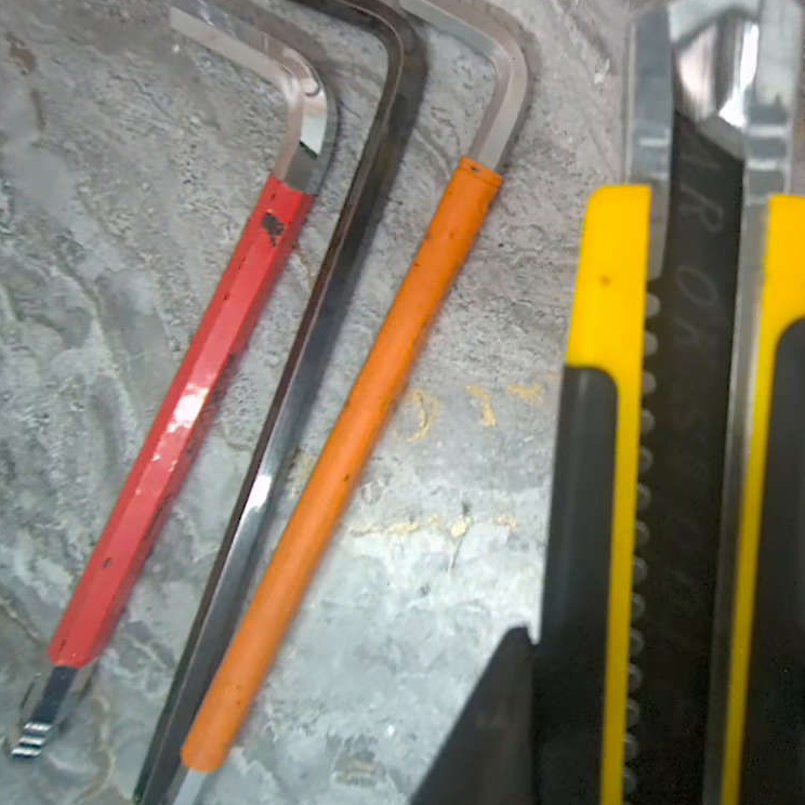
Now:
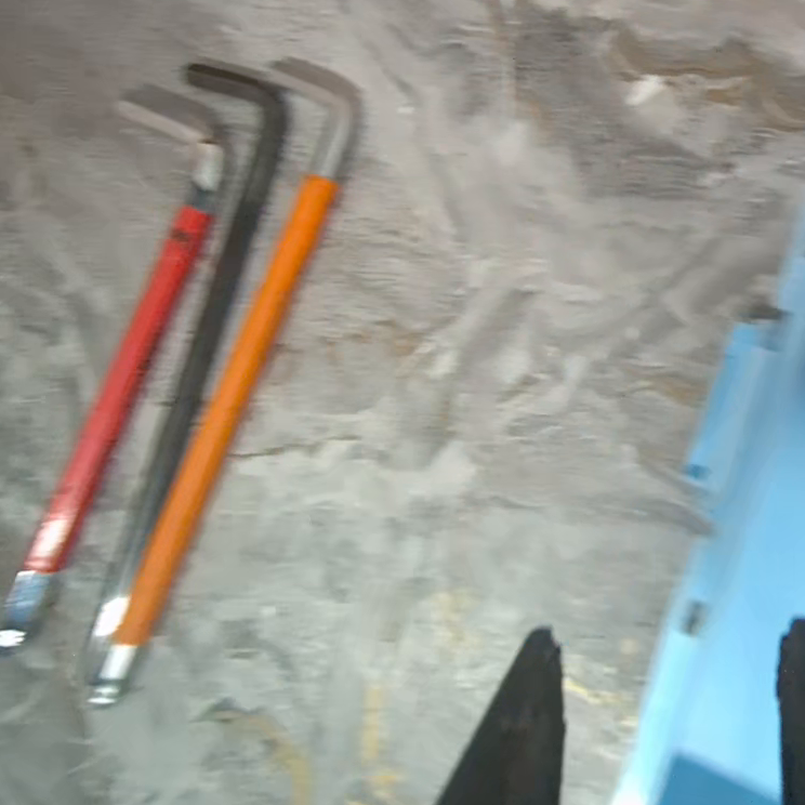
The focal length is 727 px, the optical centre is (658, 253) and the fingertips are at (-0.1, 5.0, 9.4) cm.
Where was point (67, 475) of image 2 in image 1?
[105, 529]
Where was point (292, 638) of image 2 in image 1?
[422, 766]
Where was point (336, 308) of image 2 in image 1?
[492, 347]
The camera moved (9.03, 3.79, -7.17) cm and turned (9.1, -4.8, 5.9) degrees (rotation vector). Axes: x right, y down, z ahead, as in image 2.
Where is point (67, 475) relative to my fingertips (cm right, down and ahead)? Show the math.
Match in image 1: (105, 529)
Lens distortion: small
With the camera's turn undone = (105, 529) rotated by (-9.1, 4.8, -5.9) degrees = (193, 705)
Disparity in y = 705 − 475 = 230 px
Pixels from centre = 705 − 253 = 452 px
Depth = (focal length × move down − pixels from centre × move ahead) / disparity = (727 × 3.79 − 452 × (-7.17)) / 230 = (2755.33 − (-3240.84)) / 230 = 5996.17 / 230 = 26.1 cm
Right of the camera ≈ -21.2 cm
Down from the camera ≈ 7.5 cm
Offset = (right, down, depth) − fingertips = (-21.2, 7.5, 26.1) − (-0.1, 5.0, 9.4) = (-21.1, 2.5, 16.7) cm
Would the fingertips close on that exact spot? no
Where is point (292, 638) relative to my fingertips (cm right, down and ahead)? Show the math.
Match in image 1: (422, 766)
Lens distortion: small
With the camera's turn undone = (422, 766) rotated by (-9.1, 4.8, -5.9) degrees = (525, 970)
Disparity in y = 970 − 638 = 332 px
Pixels from centre = 970 − 253 = 717 px
Depth = (focal length × move down − pixels from centre × move ahead) / disparity = (727 × 3.79 − 717 × (-7.17)) / 332 = (2755.33 − (-5140.89)) / 332 = 7896.22 / 332 = 23.8 cm
Right of the camera ≈ -11.9 cm
Down from the camera ≈ 11.8 cm
Offset = (right, down, depth) − fingertips = (-11.9, 11.8, 23.8) − (-0.1, 5.0, 9.4) = (-11.8, 6.8, 14.4) cm
Would the fingertips close on that exact spot? no
